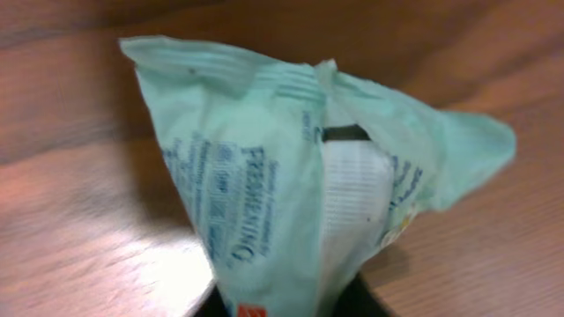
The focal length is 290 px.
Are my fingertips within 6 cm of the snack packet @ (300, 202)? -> yes
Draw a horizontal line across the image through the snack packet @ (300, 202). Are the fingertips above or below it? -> below
